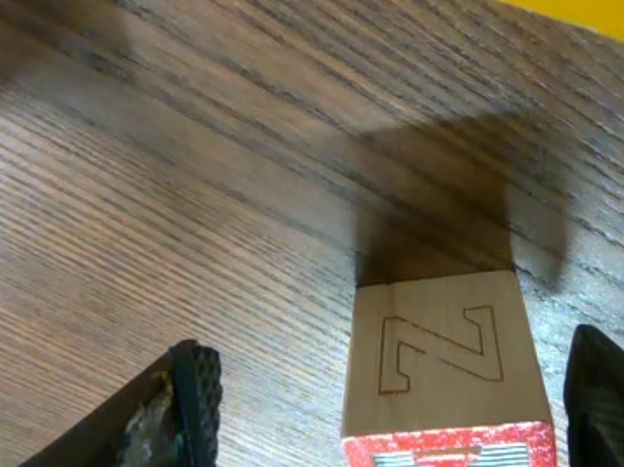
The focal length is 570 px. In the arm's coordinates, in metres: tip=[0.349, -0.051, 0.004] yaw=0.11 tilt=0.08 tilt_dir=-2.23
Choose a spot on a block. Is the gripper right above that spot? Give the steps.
Block: at (447, 403)
Going straight down, the gripper lands at: (367, 371)
Gap right in the image ≈ 0.012 m
Gap up in the image ≈ 0.009 m, ignoring height (the point only appears below the landing spot because of the viewpoint)
Image right, in the arm's axes = (cos(yaw), sin(yaw)) = (cos(0.11), sin(0.11)) = (0.994, 0.110)
Image up, in the arm's axes = (-sin(yaw), cos(yaw)) = (-0.110, 0.994)
Move = gap right × image right + gap up × image up = 0.012 × (0.994, 0.110) + 0.009 × (-0.110, 0.994) = (0.011, 0.010) m
Target = tip + move = (0.349, -0.051) + (0.011, 0.010) = (0.360, -0.041) m
Length of the move = √(0.011² + 0.010²) = 0.015 m
Lined up (within 0.02 m)? 0.015 < 0.02, so yes
